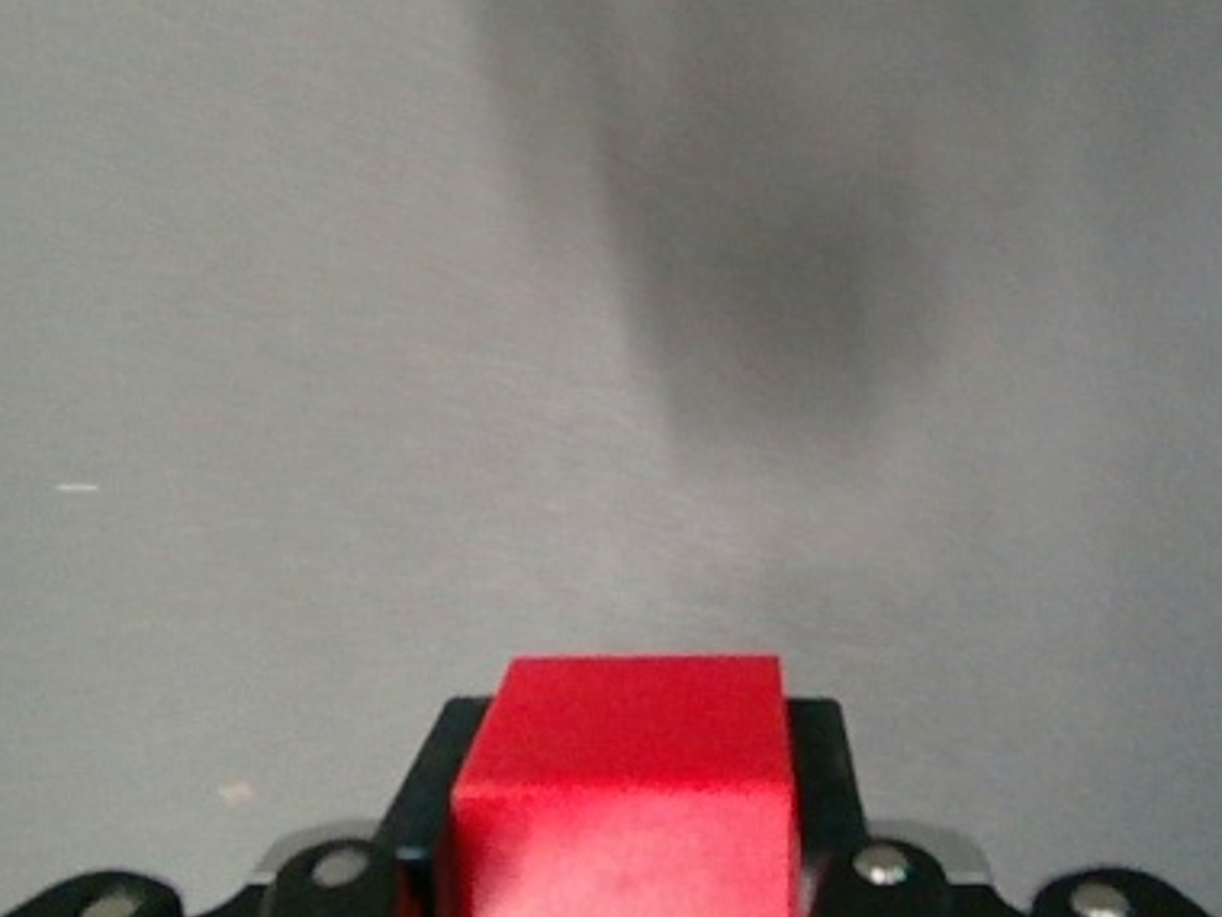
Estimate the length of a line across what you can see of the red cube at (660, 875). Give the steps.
Actual span ~ 3.2 cm
Endpoints: (461, 875), (795, 875)
Span in the image = 795 - 461 = 334 px
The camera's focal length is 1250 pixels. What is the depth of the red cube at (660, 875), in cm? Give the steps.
Distance = focal length * actual span / span in the image = 1250 * 3.2 / 334 = 12.0 cm
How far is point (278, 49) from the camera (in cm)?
20.1
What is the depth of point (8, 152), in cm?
20.8
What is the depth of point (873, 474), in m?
0.219
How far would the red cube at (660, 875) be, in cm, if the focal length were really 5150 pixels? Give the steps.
Distance = focal length * actual span / span in the image = 5150 * 3.2 / 334 = 49.3 cm
